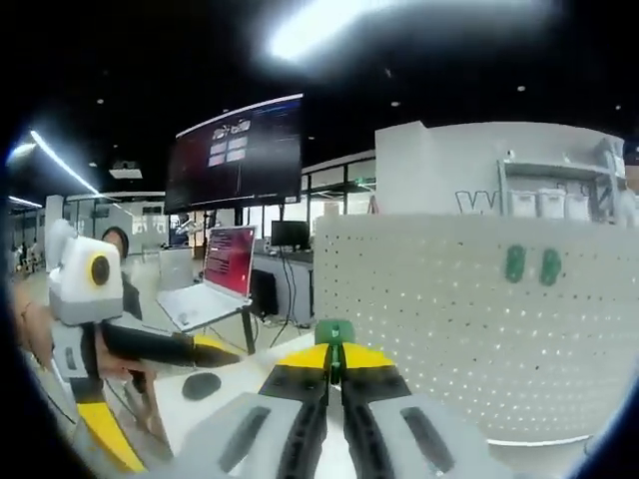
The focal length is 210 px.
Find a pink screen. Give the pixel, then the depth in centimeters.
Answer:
[215, 279], 73.4 centimeters

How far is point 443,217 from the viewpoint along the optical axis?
9.66 inches

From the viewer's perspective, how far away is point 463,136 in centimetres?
213.5

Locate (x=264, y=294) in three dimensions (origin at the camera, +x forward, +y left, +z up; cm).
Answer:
(250.3, 85.1, -62.4)

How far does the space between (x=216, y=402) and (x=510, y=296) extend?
21.32 inches

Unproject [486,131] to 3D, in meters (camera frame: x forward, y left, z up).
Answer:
(1.889, -1.995, 1.472)

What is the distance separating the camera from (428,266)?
0.864 ft

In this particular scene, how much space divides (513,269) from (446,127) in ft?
9.839

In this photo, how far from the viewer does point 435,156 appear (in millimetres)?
2448

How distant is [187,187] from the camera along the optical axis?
2.038 feet

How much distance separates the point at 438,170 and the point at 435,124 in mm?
700

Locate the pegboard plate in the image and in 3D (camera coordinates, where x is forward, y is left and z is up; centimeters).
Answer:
(449,319), at (24.2, -15.9, -10.1)

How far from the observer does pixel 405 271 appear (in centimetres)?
28.7

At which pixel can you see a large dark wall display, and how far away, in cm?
[235, 149], 57.6 cm

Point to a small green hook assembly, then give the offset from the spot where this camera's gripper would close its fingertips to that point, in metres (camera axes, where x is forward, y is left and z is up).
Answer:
(334, 334), offset (-0.010, 0.010, 0.002)

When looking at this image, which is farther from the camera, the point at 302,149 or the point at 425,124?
the point at 425,124

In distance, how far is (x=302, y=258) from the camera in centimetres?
265.9

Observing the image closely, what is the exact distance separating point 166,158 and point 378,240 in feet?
17.374

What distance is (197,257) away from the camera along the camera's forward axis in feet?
12.846

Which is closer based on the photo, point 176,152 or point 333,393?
point 333,393

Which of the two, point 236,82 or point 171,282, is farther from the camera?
point 171,282
